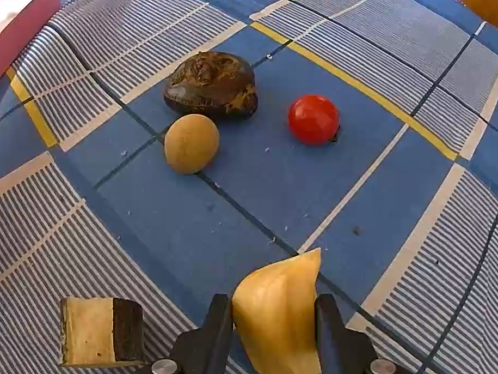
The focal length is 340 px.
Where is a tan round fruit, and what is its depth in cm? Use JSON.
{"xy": [192, 137], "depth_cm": 14.7}
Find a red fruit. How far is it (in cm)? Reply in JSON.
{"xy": [313, 118], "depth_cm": 15.9}
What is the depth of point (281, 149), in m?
0.17
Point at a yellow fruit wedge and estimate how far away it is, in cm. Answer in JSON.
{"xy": [274, 302], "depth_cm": 10.6}
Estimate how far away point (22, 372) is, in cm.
10.9
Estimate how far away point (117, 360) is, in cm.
9.8
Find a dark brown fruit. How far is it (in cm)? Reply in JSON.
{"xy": [214, 83], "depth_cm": 15.6}
